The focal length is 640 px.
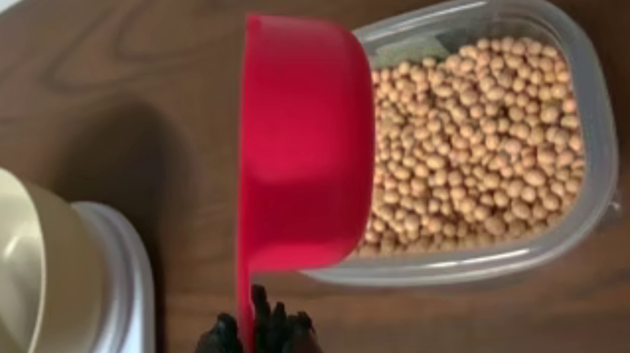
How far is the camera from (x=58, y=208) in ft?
1.304

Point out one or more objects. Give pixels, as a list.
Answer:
- clear tub (599, 133)
- red scoop (303, 150)

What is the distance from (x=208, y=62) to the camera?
1.513 feet

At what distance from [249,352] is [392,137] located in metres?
0.232

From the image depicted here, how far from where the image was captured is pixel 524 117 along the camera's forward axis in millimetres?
284

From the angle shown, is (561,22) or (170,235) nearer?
(561,22)

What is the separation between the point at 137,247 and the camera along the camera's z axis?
0.439m

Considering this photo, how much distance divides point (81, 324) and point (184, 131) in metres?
0.153

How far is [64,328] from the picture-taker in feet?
1.203

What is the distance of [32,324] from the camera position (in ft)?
1.510

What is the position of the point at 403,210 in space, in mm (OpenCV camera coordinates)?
(39, 15, 300)

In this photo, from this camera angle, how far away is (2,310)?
0.466 metres

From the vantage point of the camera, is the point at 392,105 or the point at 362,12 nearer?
the point at 392,105

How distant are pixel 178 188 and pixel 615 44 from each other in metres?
0.283

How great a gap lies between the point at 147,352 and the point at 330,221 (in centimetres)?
35.1

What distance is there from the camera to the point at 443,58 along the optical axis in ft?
1.029

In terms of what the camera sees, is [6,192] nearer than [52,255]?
No

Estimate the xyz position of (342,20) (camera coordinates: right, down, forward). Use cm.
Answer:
(1.7, -9.9, 40.6)
